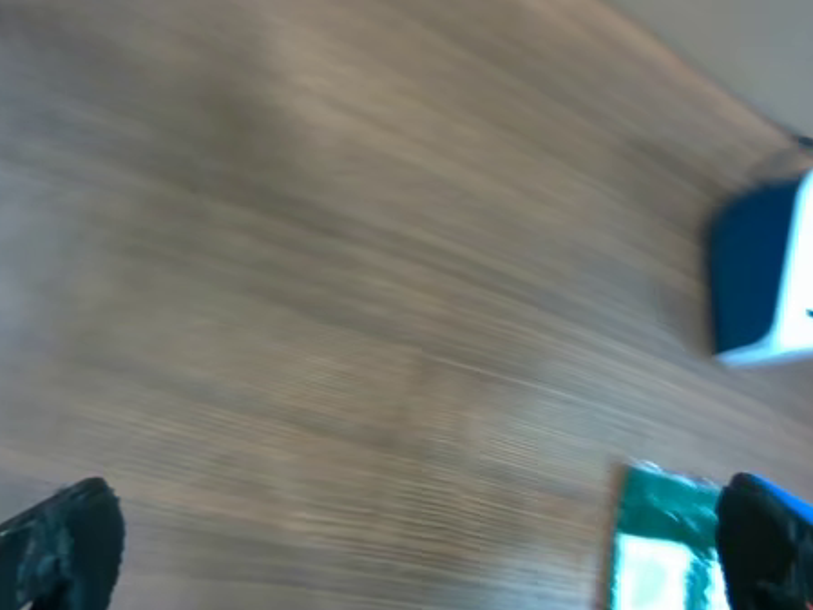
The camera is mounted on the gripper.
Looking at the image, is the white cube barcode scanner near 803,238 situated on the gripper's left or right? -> Right, as far as I can tell.
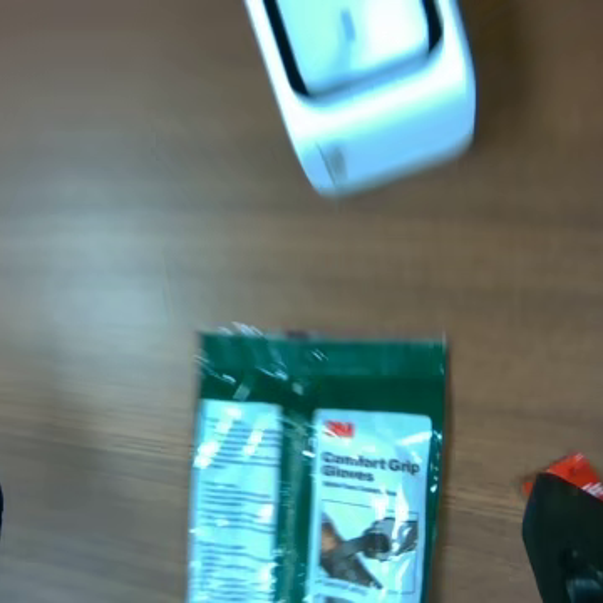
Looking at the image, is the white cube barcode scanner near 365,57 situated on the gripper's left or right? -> Right, as far as I can tell.
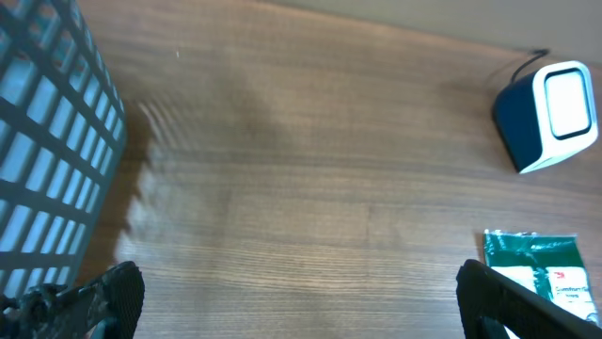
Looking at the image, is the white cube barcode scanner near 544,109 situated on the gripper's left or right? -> Right, as far as I can tell.
